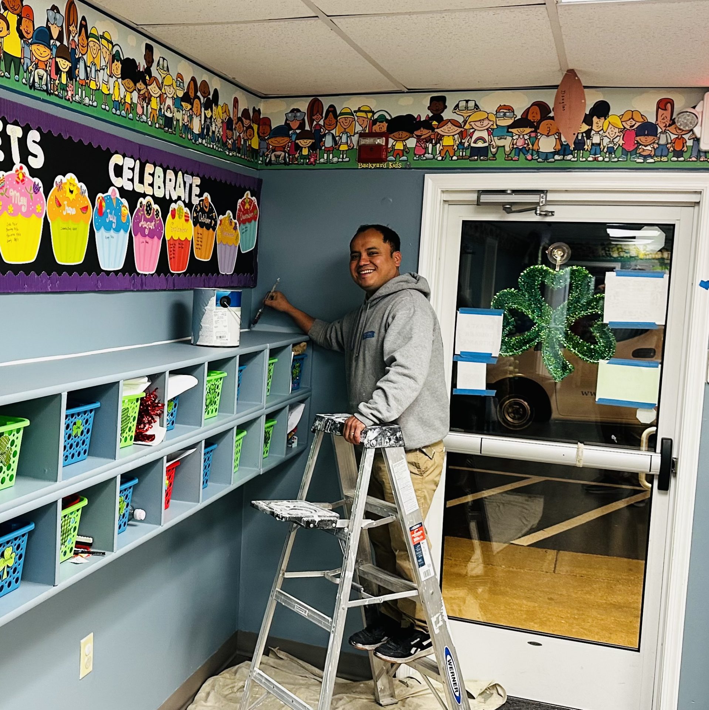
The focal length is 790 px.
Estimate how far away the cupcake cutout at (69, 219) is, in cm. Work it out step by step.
Edges: (69, 173), (69, 265)
Actual span ≈ 24.5 cm
Span in pixels = 265 − 173 = 92 px
Depth = focal length × actual span / span in pixels = 790 × 24.5 / 92 = 210.4 cm
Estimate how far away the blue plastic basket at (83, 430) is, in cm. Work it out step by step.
Edges: (84, 402), (70, 464)
Actual span ≈ 14.8 cm
Span in pixels = √((84 − 70)² + (464 − 402)²) = 64 px
Depth = focal length × actual span / span in pixels = 790 × 14.8 / 64 = 182.7 cm
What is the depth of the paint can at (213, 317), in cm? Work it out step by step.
Edges: (216, 288), (216, 346)
Actual span ≈ 18.7 cm
Span in pixels = 346 − 288 = 58 px
Depth = focal length × actual span / span in pixels = 790 × 18.7 / 58 = 254.7 cm
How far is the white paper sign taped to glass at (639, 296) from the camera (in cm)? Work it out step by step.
Edges: (604, 299), (666, 299)
Actual span ≈ 23.0 cm
Span in pixels = 666 − 604 = 62 px
Depth = focal length × actual span / span in pixels = 790 × 23.0 / 62 = 293.1 cm
